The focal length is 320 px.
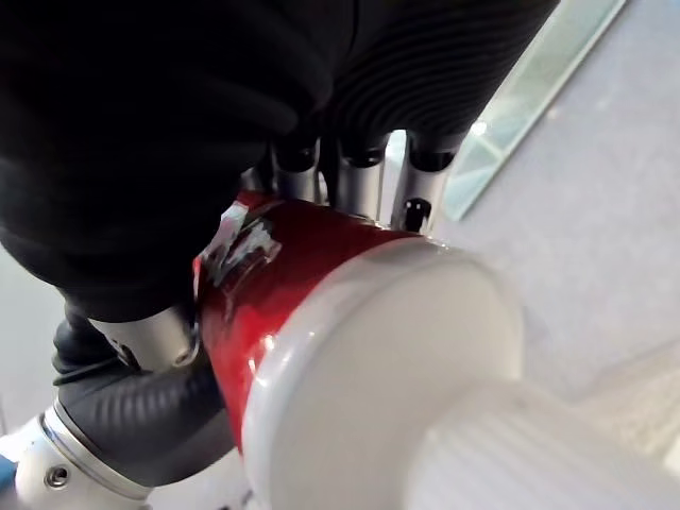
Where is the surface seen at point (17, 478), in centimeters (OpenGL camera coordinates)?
(-12.8, -8.6, -12.7)

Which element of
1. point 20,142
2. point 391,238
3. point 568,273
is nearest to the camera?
point 20,142

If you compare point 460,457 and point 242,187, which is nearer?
point 460,457

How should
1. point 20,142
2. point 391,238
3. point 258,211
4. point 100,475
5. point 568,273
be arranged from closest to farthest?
point 20,142 → point 391,238 → point 258,211 → point 100,475 → point 568,273

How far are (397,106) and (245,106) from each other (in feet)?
0.150

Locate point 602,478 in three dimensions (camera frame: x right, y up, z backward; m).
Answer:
(0.071, -0.056, -0.083)

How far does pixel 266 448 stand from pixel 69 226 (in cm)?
5.9

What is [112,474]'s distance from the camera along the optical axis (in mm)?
141

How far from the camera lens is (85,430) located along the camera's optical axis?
13.8cm

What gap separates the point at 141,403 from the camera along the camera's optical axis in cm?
14.2

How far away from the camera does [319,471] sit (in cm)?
8.0

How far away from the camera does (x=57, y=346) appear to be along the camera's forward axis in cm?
13.8

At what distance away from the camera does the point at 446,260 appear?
80 millimetres

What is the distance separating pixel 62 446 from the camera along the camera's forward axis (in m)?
0.138

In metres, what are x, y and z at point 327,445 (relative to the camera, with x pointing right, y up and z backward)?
(-0.001, -0.044, -0.079)

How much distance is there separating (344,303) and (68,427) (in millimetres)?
146

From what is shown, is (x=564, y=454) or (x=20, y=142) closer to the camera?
(x=20, y=142)

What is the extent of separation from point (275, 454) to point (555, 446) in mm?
76

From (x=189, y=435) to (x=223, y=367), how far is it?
0.276ft

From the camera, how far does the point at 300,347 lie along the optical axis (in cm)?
7.2

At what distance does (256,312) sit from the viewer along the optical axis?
0.086 metres

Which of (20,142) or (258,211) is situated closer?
(20,142)

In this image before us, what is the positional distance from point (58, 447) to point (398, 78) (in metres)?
0.192
